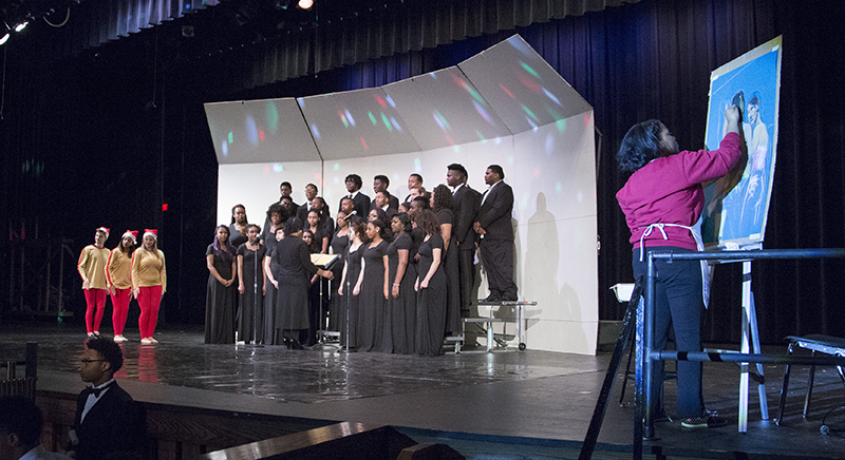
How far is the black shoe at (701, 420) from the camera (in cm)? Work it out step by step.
Edge pixels: (681, 420), (727, 419)
Physical size across the view ≈ 19.3 cm
Size in the image = √((727 - 681)² + (420 - 419)²) = 46 px
Focal length ≈ 710 px
Distance = focal length · physical size / size in the image = 710 · 19.3 / 46 = 297.9 cm
